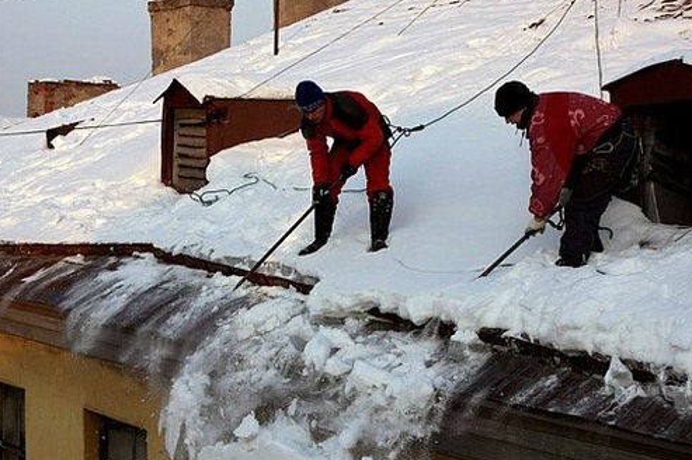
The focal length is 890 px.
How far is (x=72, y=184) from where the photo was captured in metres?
8.24

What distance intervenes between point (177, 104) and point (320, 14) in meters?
6.24

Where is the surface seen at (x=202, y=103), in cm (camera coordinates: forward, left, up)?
(719, 116, 103)

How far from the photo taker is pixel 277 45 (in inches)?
446

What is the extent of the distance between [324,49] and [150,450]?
601 centimetres

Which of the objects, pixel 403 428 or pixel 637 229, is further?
pixel 637 229

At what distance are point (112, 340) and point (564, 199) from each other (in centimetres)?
280

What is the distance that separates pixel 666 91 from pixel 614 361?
1733mm

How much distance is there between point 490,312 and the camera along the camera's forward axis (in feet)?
12.0

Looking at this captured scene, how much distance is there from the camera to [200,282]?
529 centimetres

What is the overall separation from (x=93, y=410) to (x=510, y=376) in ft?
12.5

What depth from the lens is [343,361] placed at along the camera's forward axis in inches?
153

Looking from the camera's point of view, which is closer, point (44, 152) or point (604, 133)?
point (604, 133)

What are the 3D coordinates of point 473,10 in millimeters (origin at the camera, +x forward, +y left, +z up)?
(10098, -1439, 2476)

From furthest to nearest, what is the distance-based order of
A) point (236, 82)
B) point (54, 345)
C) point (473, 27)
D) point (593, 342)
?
point (473, 27) > point (236, 82) > point (54, 345) > point (593, 342)

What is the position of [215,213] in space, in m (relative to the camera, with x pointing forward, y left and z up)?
(6.23, 0.92, 0.11)

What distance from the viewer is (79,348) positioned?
570 cm

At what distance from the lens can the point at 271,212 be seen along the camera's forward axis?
6.02 m

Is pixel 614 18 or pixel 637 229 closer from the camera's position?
pixel 637 229

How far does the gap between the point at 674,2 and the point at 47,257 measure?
599 cm

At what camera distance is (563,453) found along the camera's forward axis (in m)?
3.13

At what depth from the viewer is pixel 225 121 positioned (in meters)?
7.25

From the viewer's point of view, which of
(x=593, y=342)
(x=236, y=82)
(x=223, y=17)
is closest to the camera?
(x=593, y=342)
